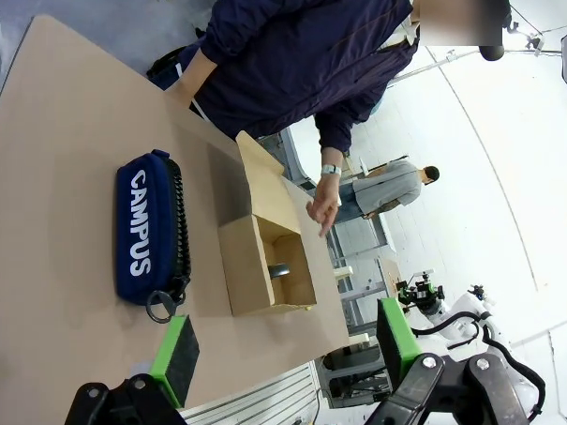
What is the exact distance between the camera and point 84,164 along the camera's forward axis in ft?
1.372

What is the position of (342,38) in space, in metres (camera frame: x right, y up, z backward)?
(0.128, 0.375, -0.663)

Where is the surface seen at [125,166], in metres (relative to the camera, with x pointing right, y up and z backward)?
(-0.237, 0.069, -0.468)

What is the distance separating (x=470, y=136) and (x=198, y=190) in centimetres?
460.4

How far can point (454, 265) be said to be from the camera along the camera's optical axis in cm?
384.7

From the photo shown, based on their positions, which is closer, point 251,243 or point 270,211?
point 251,243

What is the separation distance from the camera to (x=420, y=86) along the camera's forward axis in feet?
15.668

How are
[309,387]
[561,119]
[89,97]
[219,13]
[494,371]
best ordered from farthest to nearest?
[561,119] → [309,387] → [219,13] → [89,97] → [494,371]

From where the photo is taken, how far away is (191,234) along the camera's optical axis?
59.8 centimetres

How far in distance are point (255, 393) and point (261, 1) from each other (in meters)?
0.914

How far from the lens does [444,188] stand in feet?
13.716

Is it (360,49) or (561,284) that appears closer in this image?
(360,49)

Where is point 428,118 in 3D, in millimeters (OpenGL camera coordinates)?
(2142, 1385, -4572)

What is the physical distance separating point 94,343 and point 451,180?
4.593m

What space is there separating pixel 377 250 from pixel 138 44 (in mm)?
3268

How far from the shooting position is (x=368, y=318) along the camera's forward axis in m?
3.806

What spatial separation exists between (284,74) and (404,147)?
14.166 ft

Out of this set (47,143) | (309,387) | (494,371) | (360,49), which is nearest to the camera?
(494,371)

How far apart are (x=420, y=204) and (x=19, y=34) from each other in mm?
4482

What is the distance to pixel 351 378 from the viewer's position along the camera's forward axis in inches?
105.93

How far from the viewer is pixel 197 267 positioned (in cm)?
58.0

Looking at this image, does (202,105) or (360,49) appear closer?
(360,49)

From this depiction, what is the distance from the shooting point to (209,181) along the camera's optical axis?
2.338ft
